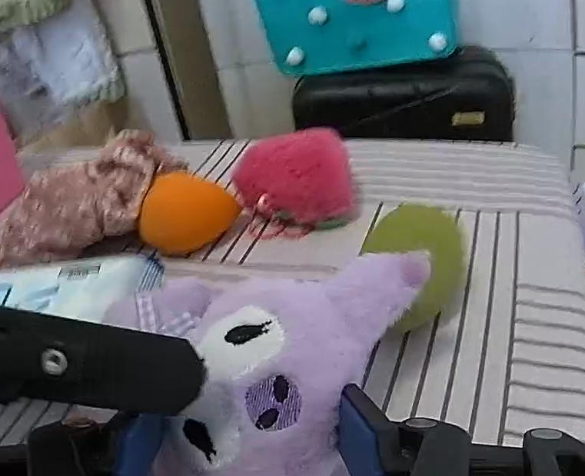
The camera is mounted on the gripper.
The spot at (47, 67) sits 123.1 centimeters from the camera.
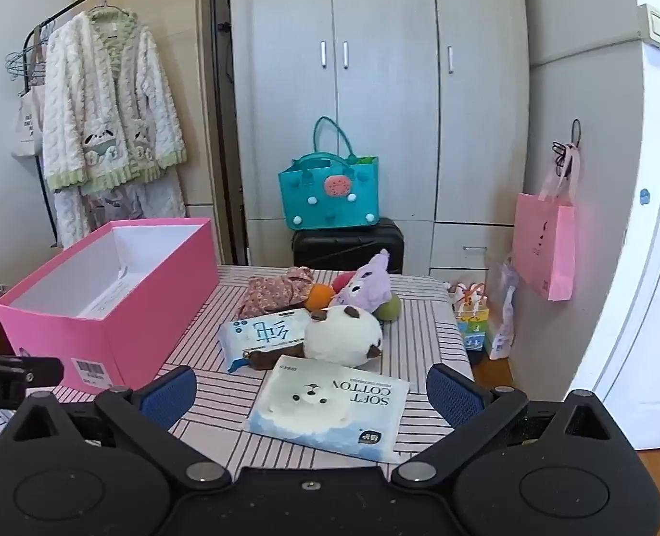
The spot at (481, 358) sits 135.5 centimeters from the camera.
